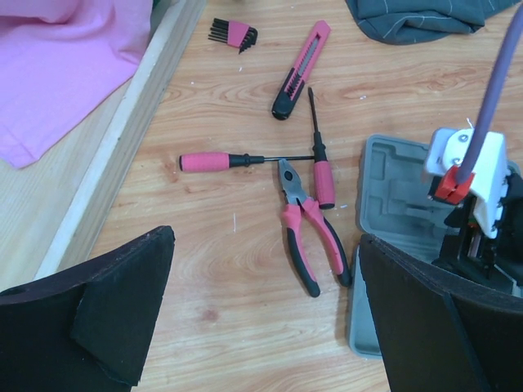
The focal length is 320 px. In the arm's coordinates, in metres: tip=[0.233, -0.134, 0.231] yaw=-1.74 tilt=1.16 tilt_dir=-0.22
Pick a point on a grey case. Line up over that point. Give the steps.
Grey case: pixel (395, 210)
Where the gripper would land: (245, 268)
Offset right in the picture ≈ 0.174 m
Offset up in the picture ≈ 0.071 m
Picture right, in the arm's axes = (cos(yaw), sin(yaw)) = (cos(-1.74), sin(-1.74)) = (-0.168, -0.986)
Picture up, in the arm's axes = (-sin(yaw), cos(yaw)) = (0.986, -0.168)
Move = offset right × picture right + offset up × picture up = 0.174 × (-0.168, -0.986) + 0.071 × (0.986, -0.168) = (0.041, -0.183) m
Target = tip + move = (0.233, -0.134) + (0.041, -0.183) = (0.274, -0.317) m
Distance to move = √(0.041² + (-0.183)²) = 0.188 m
Lined up before the move (within 0.02 m)? 0.188 ≥ 0.02, so no
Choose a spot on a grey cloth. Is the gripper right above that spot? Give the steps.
Grey cloth: pixel (395, 22)
Where the gripper would land: (245, 268)
Offset right in the picture ≈ 0.184 m
Offset up in the picture ≈ 0.321 m
Picture right, in the arm's axes = (cos(yaw), sin(yaw)) = (cos(-1.74), sin(-1.74)) = (-0.168, -0.986)
Picture up, in the arm's axes = (-sin(yaw), cos(yaw)) = (0.986, -0.168)
Move = offset right × picture right + offset up × picture up = 0.184 × (-0.168, -0.986) + 0.321 × (0.986, -0.168) = (0.286, -0.235) m
Target = tip + move = (0.233, -0.134) + (0.286, -0.235) = (0.519, -0.369) m
Distance to move = √(0.286² + (-0.235)²) = 0.370 m
Lined up (within 0.02 m)? 0.370 ≥ 0.02, so no
